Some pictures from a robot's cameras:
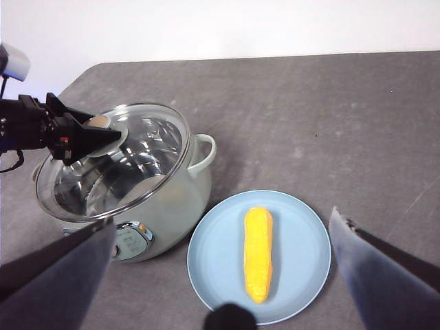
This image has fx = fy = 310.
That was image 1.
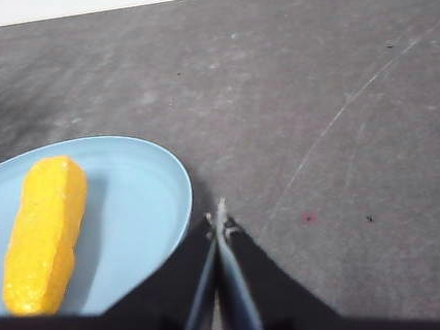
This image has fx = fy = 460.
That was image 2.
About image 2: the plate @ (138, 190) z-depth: 34.7 centimeters
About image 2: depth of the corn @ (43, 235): 27.4 centimeters
